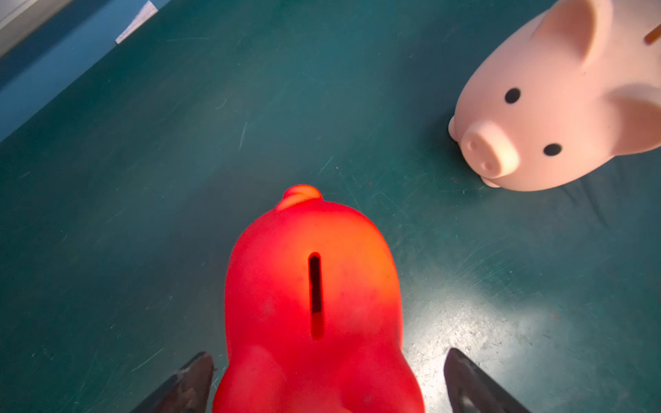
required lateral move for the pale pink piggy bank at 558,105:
right
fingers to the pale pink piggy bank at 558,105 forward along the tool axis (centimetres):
7.5
